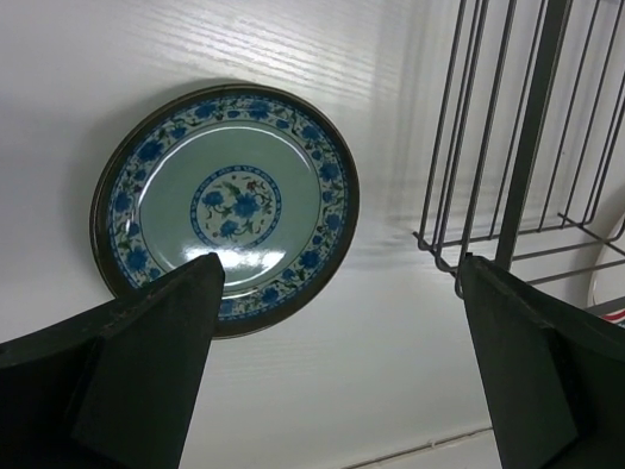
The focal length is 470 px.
the teal plate located at (235, 172) lateral side = left
the dish rack located at (561, 110) lateral position vs fingertips (mm; positive means right) = 179
tool tip to the teal plate located at (235, 172) along axis (mm) = 103
distance from camera to the dish rack located at (561, 110) (mm) = 393
